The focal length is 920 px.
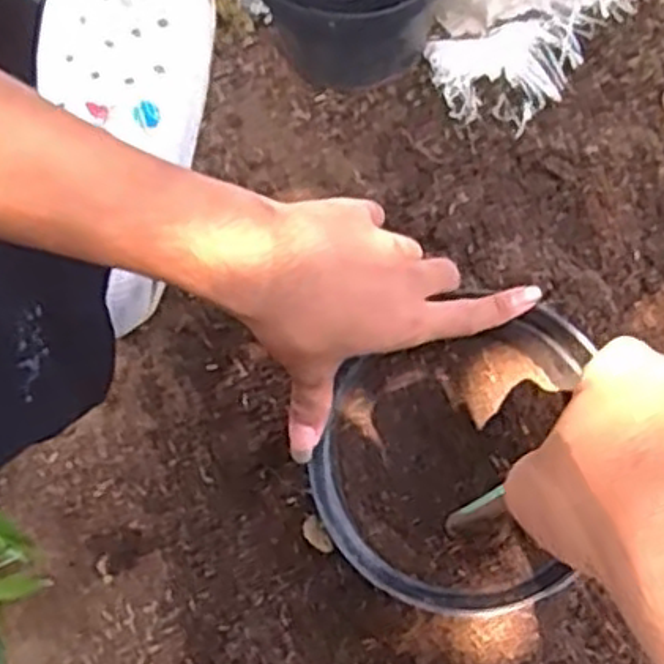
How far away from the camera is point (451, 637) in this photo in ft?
1.90

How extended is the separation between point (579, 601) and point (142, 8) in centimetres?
48.2

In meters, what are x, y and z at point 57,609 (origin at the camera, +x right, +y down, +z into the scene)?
(-0.191, 0.197, 0.658)

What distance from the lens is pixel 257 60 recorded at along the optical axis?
0.84m

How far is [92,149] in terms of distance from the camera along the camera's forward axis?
356 millimetres

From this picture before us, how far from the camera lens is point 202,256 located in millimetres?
379

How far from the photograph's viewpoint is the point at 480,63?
811 millimetres

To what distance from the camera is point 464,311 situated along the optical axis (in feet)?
1.61

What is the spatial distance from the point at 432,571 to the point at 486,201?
1.030 feet

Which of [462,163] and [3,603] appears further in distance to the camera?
[462,163]

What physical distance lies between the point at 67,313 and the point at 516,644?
13.53 inches

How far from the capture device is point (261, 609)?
0.60 metres

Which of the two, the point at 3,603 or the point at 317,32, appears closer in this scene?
the point at 3,603

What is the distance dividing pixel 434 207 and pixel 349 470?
0.24m

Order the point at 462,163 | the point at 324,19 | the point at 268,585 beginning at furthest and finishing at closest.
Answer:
1. the point at 462,163
2. the point at 324,19
3. the point at 268,585

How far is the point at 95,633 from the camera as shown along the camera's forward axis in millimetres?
650

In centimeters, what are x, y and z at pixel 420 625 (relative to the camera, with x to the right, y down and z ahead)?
(5.7, 18.8, 57.5)

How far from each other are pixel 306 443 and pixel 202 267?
0.15m

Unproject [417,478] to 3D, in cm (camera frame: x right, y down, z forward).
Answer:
(5.6, 9.6, 59.2)

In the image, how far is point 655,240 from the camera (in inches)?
28.30

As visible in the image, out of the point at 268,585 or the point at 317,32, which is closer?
the point at 268,585

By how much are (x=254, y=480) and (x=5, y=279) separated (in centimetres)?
24.3

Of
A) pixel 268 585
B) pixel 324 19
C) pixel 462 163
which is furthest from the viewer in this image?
pixel 462 163
